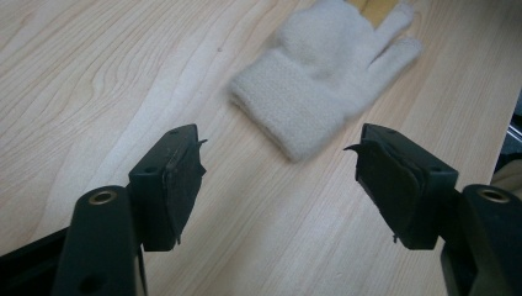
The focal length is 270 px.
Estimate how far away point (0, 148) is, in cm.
16.1
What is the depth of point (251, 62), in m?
0.212
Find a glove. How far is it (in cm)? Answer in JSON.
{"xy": [318, 78], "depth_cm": 20.7}
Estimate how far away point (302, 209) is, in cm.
17.9
